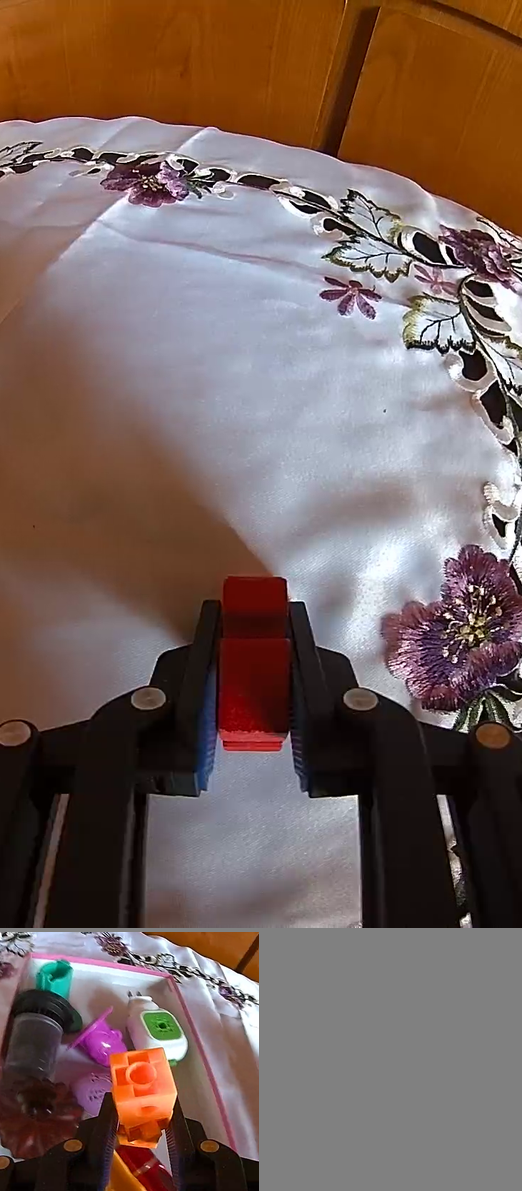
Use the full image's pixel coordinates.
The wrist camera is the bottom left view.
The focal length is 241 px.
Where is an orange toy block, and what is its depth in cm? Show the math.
Location: (143, 1088)
Endpoints: (115, 1103), (177, 1094)
Size in pixels = sqrt((177 - 115)^2 + (1103 - 1094)^2) = 63 px
Physical size ≈ 2.3 cm
Distance = focal length * physical size / size in pixels = 241 * 2.3 / 63 = 8.8 cm
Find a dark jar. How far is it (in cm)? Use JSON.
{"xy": [36, 1037], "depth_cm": 17.1}
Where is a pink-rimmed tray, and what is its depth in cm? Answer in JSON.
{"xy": [204, 1061], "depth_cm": 23.8}
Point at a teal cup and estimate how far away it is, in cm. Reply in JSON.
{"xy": [56, 977], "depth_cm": 21.2}
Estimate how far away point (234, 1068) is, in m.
0.298
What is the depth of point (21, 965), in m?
0.278
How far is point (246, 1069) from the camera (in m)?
0.307
